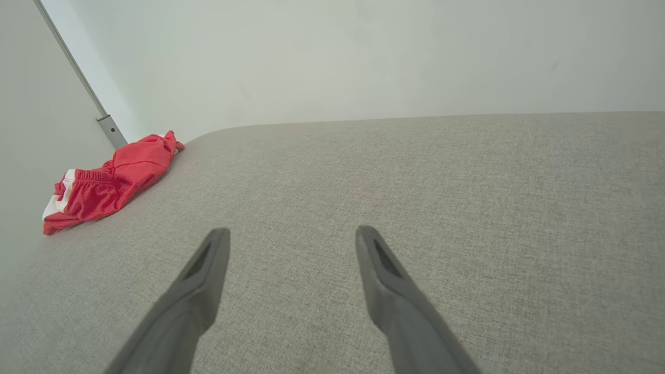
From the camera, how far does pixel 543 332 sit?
0.140 m

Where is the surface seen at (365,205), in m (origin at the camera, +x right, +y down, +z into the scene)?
(0.025, 0.014, 0.246)

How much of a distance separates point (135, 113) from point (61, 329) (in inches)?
37.42

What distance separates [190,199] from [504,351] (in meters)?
0.315

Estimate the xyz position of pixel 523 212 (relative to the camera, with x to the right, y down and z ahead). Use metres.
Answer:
(0.118, 0.016, 0.204)

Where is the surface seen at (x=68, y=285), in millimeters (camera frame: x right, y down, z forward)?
(-256, 94, 274)

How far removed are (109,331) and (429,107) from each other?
1.773 feet

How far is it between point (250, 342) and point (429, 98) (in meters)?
0.499

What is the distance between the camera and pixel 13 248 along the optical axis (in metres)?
0.774

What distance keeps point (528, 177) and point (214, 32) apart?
0.696 metres

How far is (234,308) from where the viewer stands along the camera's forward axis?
7.67 inches

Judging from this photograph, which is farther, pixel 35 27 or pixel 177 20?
pixel 35 27

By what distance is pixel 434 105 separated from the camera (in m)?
0.562

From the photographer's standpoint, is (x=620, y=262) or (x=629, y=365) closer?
(x=629, y=365)

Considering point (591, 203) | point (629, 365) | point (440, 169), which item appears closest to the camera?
point (629, 365)

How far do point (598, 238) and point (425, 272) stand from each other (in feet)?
0.300

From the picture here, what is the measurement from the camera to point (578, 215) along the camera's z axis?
192 mm

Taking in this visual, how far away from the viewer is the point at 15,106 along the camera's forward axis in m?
0.787

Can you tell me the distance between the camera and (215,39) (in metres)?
0.713

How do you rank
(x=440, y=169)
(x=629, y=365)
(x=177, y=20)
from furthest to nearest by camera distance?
1. (x=177, y=20)
2. (x=440, y=169)
3. (x=629, y=365)

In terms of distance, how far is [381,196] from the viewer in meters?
0.250

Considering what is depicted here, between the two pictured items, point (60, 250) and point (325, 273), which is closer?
point (325, 273)

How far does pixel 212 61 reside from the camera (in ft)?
2.454
